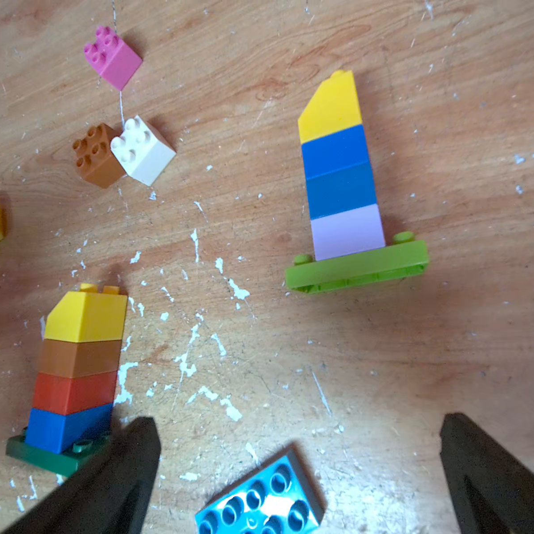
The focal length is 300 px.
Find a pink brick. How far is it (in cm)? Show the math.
Position in the image: (110, 56)
Edges: (97, 72), (124, 42)
Size in pixels = √((124 - 97)² + (72 - 42)²) = 40 px
Actual size ≈ 3.2 cm
Distance from the camera = focal length · actual size / size in pixels = 300 · 3.2 / 40 = 24.0 cm
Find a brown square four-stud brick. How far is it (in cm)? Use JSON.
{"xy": [98, 167], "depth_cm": 22.3}
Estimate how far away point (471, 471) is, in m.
0.08
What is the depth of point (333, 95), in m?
0.15
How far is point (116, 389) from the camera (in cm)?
20.5
